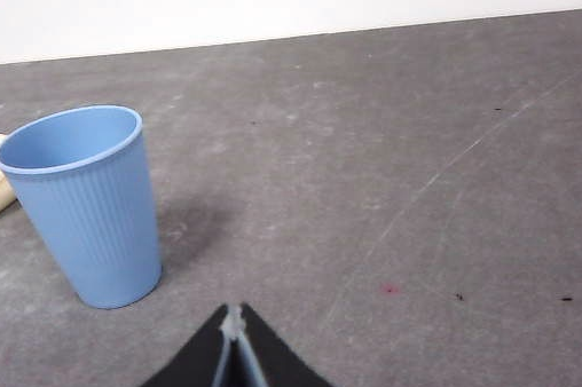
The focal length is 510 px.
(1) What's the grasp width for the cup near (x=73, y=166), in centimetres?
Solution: Something like 6.5 centimetres.
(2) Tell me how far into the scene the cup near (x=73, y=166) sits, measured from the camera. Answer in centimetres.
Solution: Estimated at 24.0 centimetres.
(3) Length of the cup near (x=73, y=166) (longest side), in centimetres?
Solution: Roughly 11.8 centimetres.
